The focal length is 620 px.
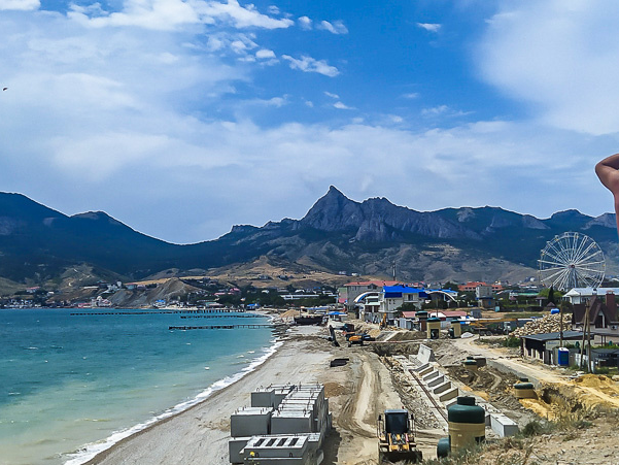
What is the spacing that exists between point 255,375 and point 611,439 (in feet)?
129

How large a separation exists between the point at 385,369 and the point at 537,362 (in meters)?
11.2

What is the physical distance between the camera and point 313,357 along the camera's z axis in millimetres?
56128

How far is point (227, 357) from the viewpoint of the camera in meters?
60.8

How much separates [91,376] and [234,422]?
32.7m

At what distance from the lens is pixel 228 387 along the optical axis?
37.4m

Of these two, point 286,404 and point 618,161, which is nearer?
point 618,161

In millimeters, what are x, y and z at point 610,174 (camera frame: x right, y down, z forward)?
(3011, -548, 6317)

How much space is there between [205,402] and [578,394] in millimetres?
17826

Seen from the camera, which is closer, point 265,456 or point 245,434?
point 265,456

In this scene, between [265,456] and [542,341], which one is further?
[542,341]

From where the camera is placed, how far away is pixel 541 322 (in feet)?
169

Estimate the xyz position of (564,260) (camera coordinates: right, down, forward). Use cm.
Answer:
(2329, 279, 5682)

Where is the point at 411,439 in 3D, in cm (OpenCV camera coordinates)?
(244, 502, 1455)

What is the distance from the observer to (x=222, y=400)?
31221 mm

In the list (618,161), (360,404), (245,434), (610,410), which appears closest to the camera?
(618,161)

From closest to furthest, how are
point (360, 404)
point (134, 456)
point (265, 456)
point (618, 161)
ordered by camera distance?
1. point (618, 161)
2. point (265, 456)
3. point (134, 456)
4. point (360, 404)

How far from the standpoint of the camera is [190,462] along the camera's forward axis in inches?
731

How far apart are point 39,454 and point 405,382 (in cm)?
2046

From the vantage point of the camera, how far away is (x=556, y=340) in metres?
36.1

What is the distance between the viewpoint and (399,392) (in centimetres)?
3021

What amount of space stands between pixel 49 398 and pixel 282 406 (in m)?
21.7

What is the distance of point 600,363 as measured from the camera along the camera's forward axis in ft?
94.1
